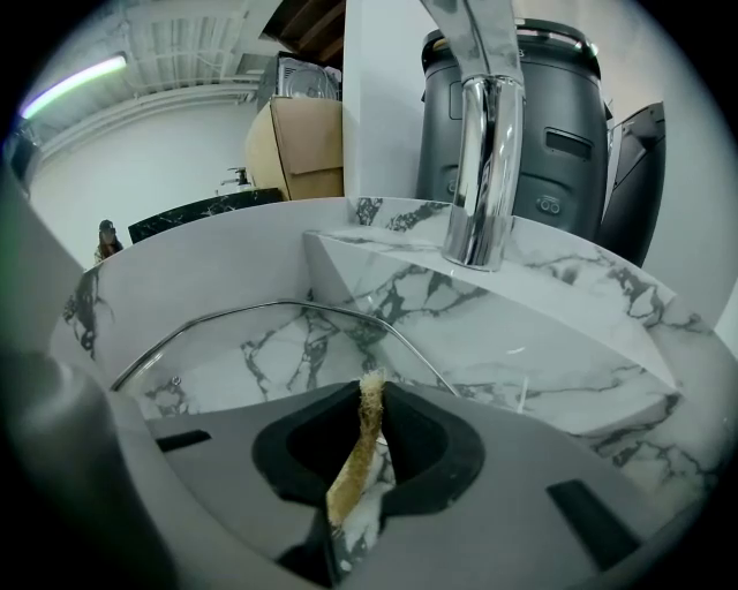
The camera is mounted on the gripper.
Which is at less depth: the spot at pixel (329, 234) or the chrome faucet seen at (484, 151)? The chrome faucet seen at (484, 151).
Give me the depth of the spot at pixel (462, 196). (in inches) 4.1 inches.
Would you say the spot at pixel (308, 247) lies more than 4 inches from where the camera is? Yep.
Compute the depth of the spot at pixel (288, 259) in camera coordinates. (in inches) 8.7 inches.
Need to know if the spot at pixel (341, 141) is further from the camera than the spot at pixel (466, 222). Yep.
depth of the spot at pixel (439, 342)
(in inches) 5.0 inches.
How much distance lies between the spot at pixel (341, 141) and the chrome faucet seen at (484, 151), point to point in inches? 25.5 inches.
Find the distance between the spot at pixel (439, 342) and the spot at pixel (329, 234). (in inches) 6.5 inches.
